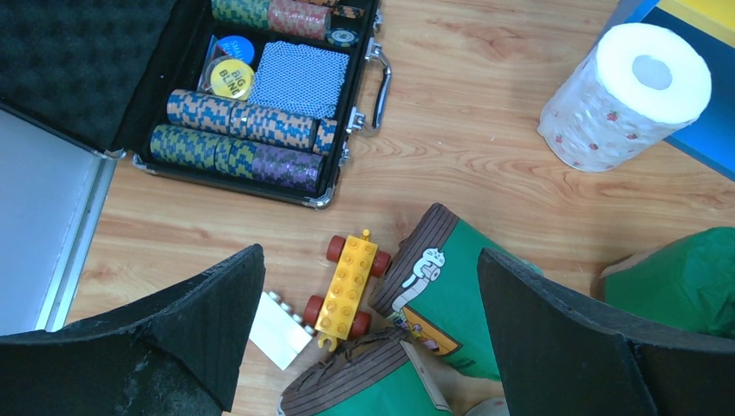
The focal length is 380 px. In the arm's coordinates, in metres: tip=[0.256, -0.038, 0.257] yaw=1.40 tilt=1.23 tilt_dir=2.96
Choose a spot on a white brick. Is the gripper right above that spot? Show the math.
White brick: at (280, 329)
Spot straight below the gripper: (362, 307)
Offset right in the picture ≈ -0.075 m
Offset up in the picture ≈ -0.022 m
Picture right, in the arm's axes = (cos(yaw), sin(yaw)) = (cos(1.40), sin(1.40)) = (0.170, 0.985)
Picture up, in the arm's axes = (-sin(yaw), cos(yaw)) = (-0.985, 0.170)
Move = offset right × picture right + offset up × picture up = -0.075 × (0.170, 0.985) + (-0.022) × (-0.985, 0.170) = (0.009, -0.078) m
New position = tip + move = (0.256, -0.038) + (0.009, -0.078) = (0.265, -0.116) m
Length of the move = √(0.009² + (-0.078)²) = 0.079 m
Lined up (within 0.02 m)? 0.079 ≥ 0.02, so no
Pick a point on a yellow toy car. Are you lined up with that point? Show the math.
Yellow toy car: at (347, 287)
Spot straight below the gripper: (362, 307)
Offset right in the picture ≈ -0.015 m
Offset up in the picture ≈ 0.018 m
Picture right, in the arm's axes = (cos(yaw), sin(yaw)) = (cos(1.40), sin(1.40)) = (0.170, 0.985)
Picture up, in the arm's axes = (-sin(yaw), cos(yaw)) = (-0.985, 0.170)
Move = offset right × picture right + offset up × picture up = -0.015 × (0.170, 0.985) + 0.018 × (-0.985, 0.170) = (-0.020, -0.012) m
New position = tip + move = (0.256, -0.038) + (-0.020, -0.012) = (0.236, -0.050) m
Length of the move = √((-0.020)² + (-0.012)²) = 0.023 m
Lined up (within 0.02 m)? 0.023 ≥ 0.02, so no
